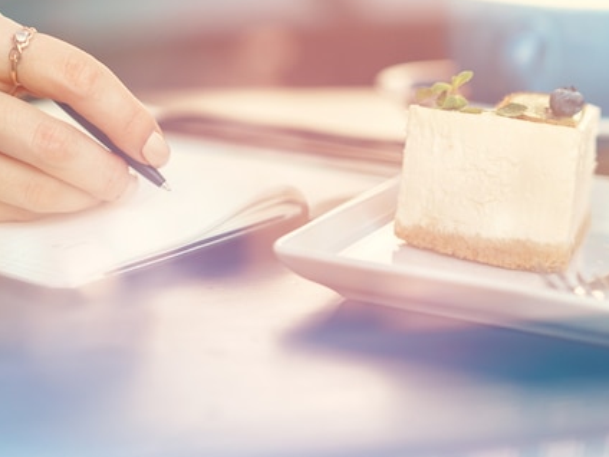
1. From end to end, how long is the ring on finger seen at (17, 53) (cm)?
2.3 cm
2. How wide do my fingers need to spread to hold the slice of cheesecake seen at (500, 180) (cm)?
6.6 cm
